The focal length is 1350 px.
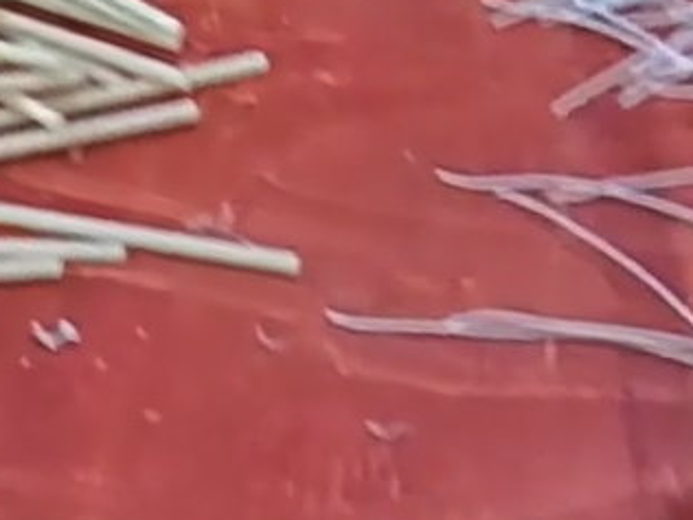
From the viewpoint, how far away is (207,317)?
0.400 m

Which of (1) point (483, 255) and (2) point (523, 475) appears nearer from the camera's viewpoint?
(2) point (523, 475)

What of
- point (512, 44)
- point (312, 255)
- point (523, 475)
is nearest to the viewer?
point (523, 475)

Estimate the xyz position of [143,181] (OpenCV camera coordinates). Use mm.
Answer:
(-65, -25, 428)

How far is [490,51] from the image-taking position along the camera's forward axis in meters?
0.456

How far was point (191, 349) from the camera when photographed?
39.4 cm

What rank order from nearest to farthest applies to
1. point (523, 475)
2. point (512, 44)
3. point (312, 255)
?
1. point (523, 475)
2. point (312, 255)
3. point (512, 44)

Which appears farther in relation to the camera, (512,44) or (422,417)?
(512,44)

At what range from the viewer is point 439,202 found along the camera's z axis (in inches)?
16.66

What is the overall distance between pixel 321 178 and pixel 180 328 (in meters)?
0.068

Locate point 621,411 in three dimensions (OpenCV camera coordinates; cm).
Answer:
(7.6, 4.2, 38.3)

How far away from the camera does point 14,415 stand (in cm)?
38.3

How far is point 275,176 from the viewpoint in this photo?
0.429 metres

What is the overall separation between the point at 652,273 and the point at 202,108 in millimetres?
152

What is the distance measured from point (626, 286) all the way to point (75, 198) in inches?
6.74

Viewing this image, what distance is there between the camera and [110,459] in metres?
0.375

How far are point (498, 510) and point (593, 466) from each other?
2.9 centimetres

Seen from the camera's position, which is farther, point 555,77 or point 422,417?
point 555,77

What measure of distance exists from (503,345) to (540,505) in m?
0.049

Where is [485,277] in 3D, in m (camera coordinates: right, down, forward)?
(0.041, 0.005, 0.409)

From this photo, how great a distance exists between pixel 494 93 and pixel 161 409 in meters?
0.153

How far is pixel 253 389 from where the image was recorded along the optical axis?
15.23 inches

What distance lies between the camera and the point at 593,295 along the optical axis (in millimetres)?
404
